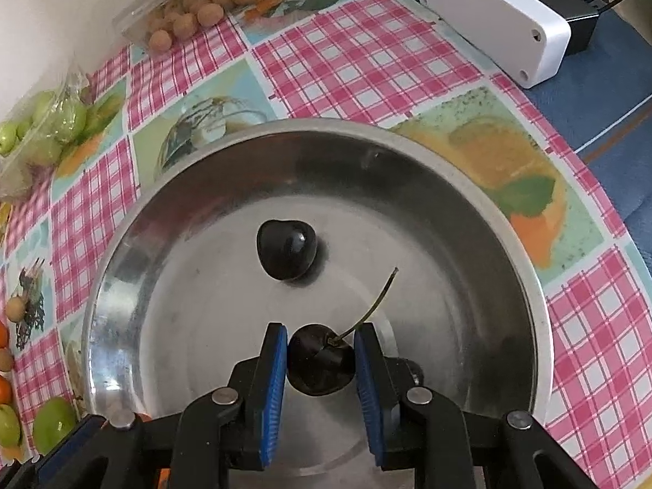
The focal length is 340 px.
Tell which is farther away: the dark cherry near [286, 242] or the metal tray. metal tray
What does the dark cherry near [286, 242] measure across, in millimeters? 28
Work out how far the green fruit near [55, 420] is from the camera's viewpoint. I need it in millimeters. 164
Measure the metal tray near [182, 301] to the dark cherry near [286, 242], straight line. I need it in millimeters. 79
